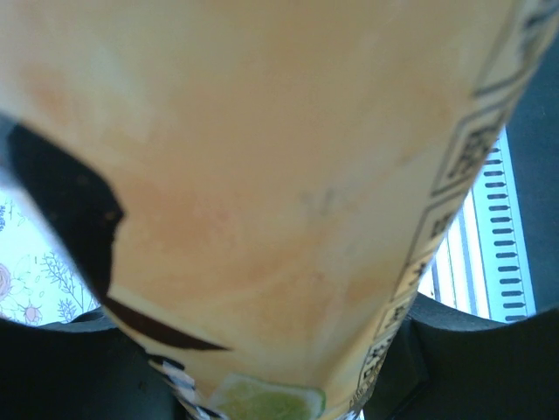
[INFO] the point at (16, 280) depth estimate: 33.5 cm
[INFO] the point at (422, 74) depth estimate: 4.1 cm
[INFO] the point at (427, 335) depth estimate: 6.5 cm
